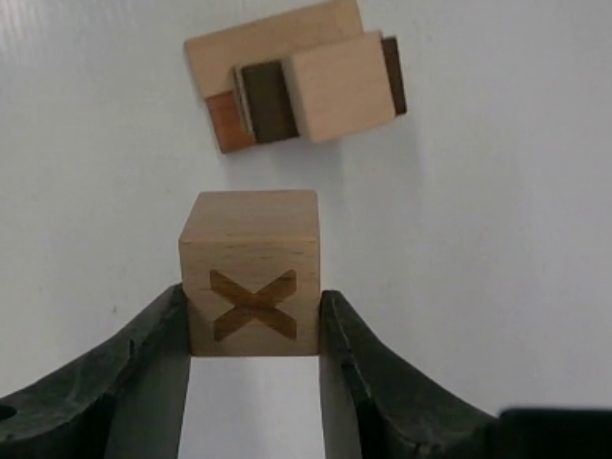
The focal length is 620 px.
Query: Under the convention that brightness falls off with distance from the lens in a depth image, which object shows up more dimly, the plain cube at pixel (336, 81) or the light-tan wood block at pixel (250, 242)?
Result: The plain cube.
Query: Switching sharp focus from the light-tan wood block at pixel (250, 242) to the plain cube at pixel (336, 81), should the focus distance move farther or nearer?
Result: Farther.
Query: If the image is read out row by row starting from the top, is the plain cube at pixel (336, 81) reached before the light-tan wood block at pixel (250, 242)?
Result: Yes.
